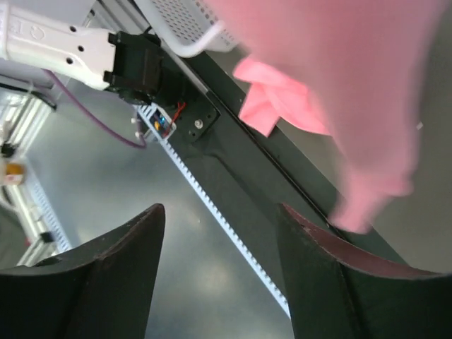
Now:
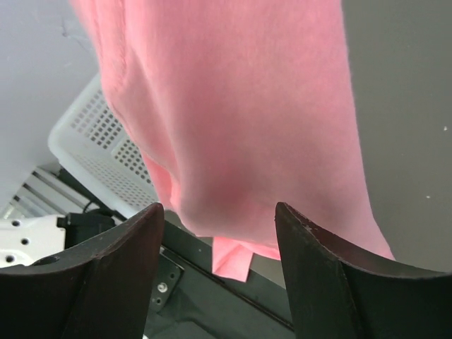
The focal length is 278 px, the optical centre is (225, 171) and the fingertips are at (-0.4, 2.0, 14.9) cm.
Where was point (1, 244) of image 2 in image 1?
[61, 45]
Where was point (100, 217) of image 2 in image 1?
[147, 43]
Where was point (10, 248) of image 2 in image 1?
[69, 51]
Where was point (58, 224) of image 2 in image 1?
[109, 40]
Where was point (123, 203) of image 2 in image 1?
[171, 33]
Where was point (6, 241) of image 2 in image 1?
[65, 42]
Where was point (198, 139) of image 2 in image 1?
out of view
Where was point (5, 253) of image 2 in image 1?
[66, 55]
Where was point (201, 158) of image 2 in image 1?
out of view
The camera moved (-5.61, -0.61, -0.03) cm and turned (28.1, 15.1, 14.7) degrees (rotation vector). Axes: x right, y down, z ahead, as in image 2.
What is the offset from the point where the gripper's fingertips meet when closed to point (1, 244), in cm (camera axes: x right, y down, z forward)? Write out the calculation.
In image 1: (61, 45)
Lens distortion: small
Corrected for the turn = (61, 45) rotated by (-28.1, -15.1, -14.7) degrees = (-57, 239)
Shift in x = -57 - 1 = -58 px
Pixels from centre = -57 - 225 = -282 px
Depth = (focal length * move right - pixels from centre * move ahead) / shift = (278 * (-5.61) - (-282) * (-0.03)) / (-58) = (-1559.58 - 8.46) / (-58) = -1568.04 / (-58) = 27.0 cm
Right of the camera ~ -22.1 cm
Down from the camera ~ 7.2 cm
Offset = (right, down, depth) - fingertips = (-22.1, 7.2, 27.0) - (-0.4, 2.0, 14.9) = (-21.7, 5.2, 12.1) cm
Between the fingers? no
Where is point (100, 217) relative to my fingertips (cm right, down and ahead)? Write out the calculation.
In image 1: (147, 43)
Lens distortion: small
Corrected for the turn = (147, 43) rotated by (-28.1, -15.1, -14.7) degrees = (55, 215)
Shift in x = 55 - 100 = -45 px
Pixels from centre = 55 - 225 = -170 px
Depth = (focal length * move right - pixels from centre * move ahead) / shift = (278 * (-5.61) - (-170) * (-0.03)) / (-45) = (-1559.58 - 5.1) / (-45) = -1564.68 / (-45) = 34.8 cm
Right of the camera ~ -15.9 cm
Down from the camera ~ 5.8 cm
Offset = (right, down, depth) - fingertips = (-15.9, 5.8, 34.8) - (-0.4, 2.0, 14.9) = (-15.5, 3.8, 19.9) cm
Between the fingers? no
